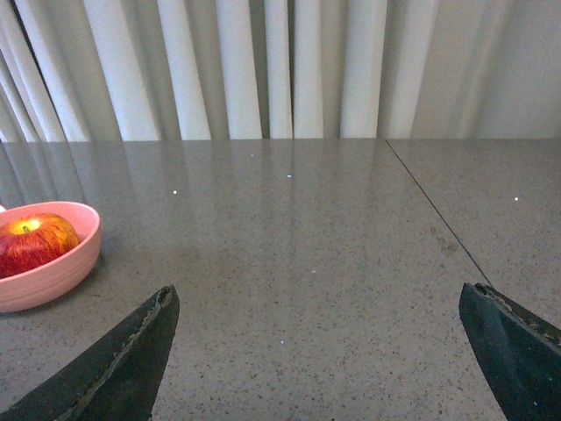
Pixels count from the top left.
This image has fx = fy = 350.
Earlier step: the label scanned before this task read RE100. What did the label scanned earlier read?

The label scanned earlier read RE100.

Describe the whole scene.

A speckled grey-brown surface fills most of the view, with pale vertical folds like a curtain behind it. At the left edge, a pink bowl holds a red and yellow fruit that looks like an apple. Two dark gripper fingers reach in from the bottom corners, with nothing between them.

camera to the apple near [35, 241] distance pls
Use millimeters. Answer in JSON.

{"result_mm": 305}

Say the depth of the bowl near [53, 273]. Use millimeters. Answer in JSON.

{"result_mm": 278}

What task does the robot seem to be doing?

Possibly moving fruit or its container

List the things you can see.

Pink bowl, red and yellow fruit, speckled surface, pale curtain-like folds, dark gripper fingers

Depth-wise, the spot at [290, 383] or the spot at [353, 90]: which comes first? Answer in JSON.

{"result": "spot at [290, 383]"}

